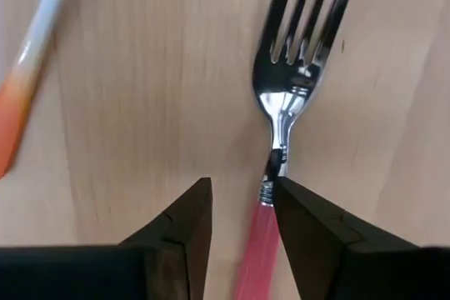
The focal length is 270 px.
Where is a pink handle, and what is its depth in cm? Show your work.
Location: (253, 283)
Opposite edges: (245, 250), (276, 257)
Span in pixels = √((276 - 245)² + (257 - 250)²) = 32 px
Actual span ≈ 1.6 cm
Depth = focal length × actual span / span in pixels = 270 × 1.6 / 32 = 13.5 cm
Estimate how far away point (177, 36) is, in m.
0.097
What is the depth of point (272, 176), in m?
0.116
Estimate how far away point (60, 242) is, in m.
0.127
